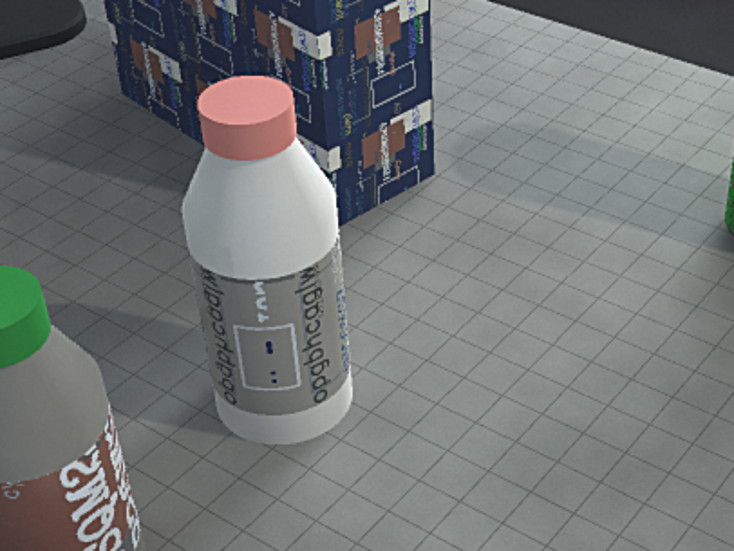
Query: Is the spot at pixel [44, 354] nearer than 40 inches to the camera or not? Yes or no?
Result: yes
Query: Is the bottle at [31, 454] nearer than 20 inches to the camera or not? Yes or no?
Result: yes
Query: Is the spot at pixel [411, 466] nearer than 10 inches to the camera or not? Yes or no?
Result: no
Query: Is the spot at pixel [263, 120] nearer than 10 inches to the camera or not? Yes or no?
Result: no
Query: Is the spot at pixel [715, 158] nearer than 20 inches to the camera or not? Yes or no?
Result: no
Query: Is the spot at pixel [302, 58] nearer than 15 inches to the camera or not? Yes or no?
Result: no
